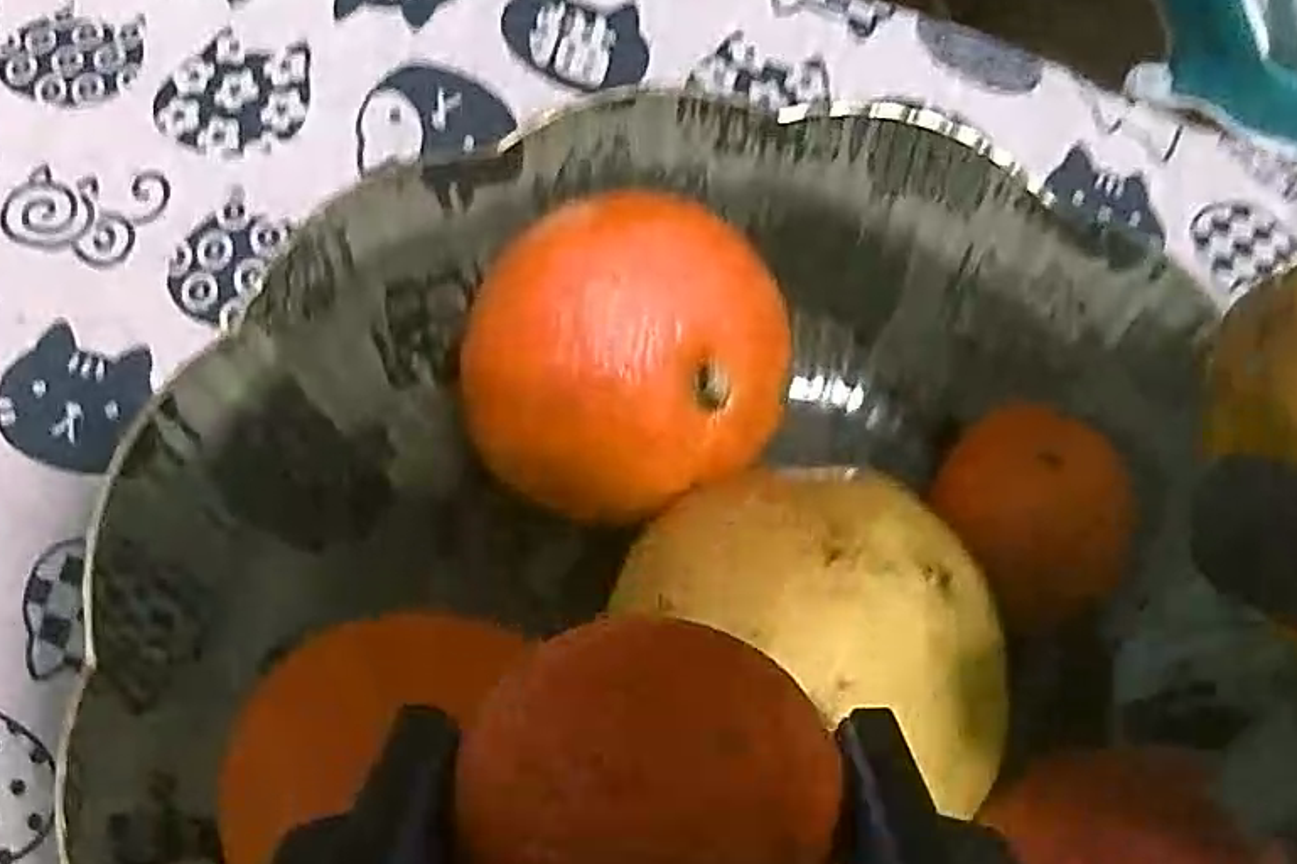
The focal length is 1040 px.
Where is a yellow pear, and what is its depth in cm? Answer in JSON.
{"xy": [832, 571], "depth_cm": 14.9}
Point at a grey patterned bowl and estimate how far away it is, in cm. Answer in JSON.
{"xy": [297, 486], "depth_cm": 20.6}
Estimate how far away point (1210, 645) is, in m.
0.21
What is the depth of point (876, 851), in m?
0.09
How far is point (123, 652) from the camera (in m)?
0.16
